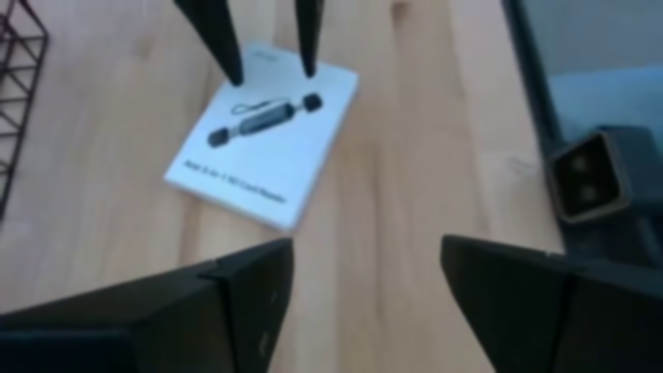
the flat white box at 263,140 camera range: 209 millimetres.
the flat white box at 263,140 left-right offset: 55 millimetres to the left.
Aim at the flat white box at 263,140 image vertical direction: Up.
